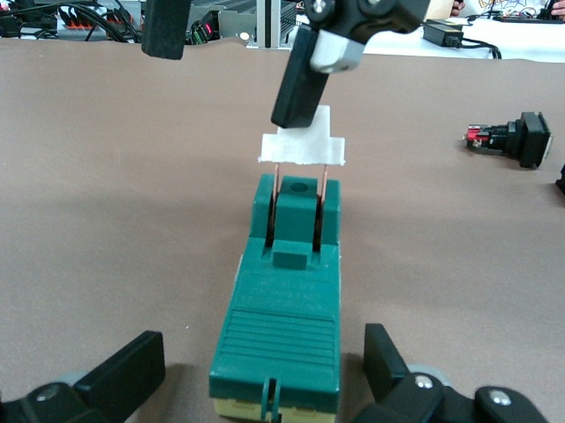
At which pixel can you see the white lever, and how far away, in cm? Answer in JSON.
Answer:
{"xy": [303, 145], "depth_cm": 16.4}

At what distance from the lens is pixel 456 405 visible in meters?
0.101

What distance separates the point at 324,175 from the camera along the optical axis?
6.88 inches

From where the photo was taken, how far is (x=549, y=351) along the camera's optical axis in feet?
0.511

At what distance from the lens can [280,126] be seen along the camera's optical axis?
0.159 metres

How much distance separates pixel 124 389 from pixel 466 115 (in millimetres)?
422

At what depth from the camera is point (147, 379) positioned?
137 mm

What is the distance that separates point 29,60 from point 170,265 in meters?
0.543

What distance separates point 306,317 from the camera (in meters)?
0.128

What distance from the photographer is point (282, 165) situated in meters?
0.287

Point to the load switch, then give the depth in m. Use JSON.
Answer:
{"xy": [282, 300], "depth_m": 0.134}

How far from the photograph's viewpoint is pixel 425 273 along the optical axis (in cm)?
19.2

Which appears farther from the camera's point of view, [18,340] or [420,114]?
[420,114]

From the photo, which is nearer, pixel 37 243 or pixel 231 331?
pixel 231 331

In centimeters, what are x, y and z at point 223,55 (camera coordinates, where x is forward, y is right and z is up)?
(59.0, -10.6, 27.8)

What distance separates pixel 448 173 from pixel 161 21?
23.8 cm

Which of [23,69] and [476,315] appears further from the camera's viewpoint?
[23,69]

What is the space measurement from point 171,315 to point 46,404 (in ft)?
0.220

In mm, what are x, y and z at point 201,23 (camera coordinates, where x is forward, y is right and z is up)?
(694, -171, 393)
